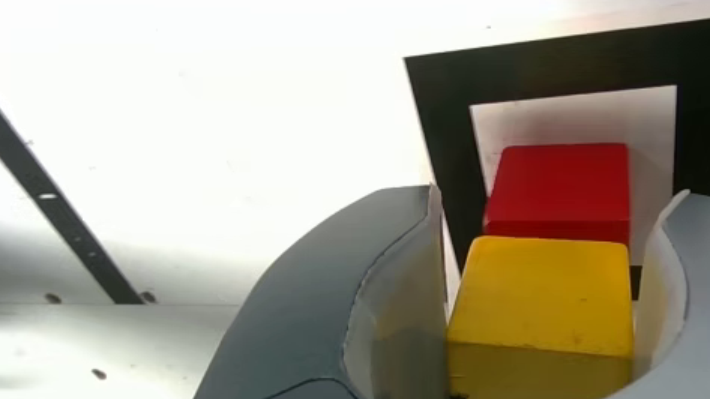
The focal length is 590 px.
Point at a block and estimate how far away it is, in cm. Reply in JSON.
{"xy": [554, 191], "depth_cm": 17.0}
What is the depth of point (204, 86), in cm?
20.3
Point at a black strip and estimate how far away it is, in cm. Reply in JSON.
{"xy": [57, 210], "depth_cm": 26.3}
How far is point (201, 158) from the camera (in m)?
0.225
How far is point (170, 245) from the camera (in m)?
0.262
